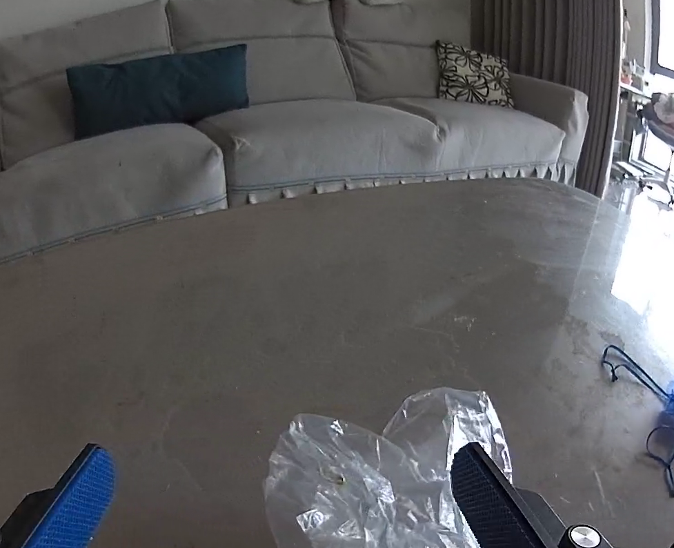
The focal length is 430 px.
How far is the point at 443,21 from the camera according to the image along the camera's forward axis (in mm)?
1936

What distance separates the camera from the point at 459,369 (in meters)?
0.283

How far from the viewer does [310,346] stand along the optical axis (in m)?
0.300

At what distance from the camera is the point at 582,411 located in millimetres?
247

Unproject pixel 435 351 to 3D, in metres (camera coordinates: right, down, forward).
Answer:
(0.072, 0.054, 0.297)

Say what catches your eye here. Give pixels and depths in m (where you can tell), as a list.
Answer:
- crumpled clear plastic bag (374, 516)
- grey table (209, 322): 0.320 m
- grey sofa (174, 163): 1.004 m

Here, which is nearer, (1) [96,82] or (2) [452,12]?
(1) [96,82]

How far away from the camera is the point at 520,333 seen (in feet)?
1.048

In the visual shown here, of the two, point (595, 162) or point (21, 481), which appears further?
point (595, 162)

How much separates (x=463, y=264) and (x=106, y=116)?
4.206 feet

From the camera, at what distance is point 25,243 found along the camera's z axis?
84.4 cm

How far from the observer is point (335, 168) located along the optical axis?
1.213 meters

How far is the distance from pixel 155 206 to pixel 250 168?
27.1 cm

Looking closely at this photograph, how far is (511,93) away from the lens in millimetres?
1809

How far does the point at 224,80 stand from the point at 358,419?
1408 millimetres

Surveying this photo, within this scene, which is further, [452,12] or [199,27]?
[452,12]

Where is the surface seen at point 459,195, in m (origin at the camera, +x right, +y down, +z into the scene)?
(0.178, -0.116, 0.591)

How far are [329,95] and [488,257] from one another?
144.6 centimetres
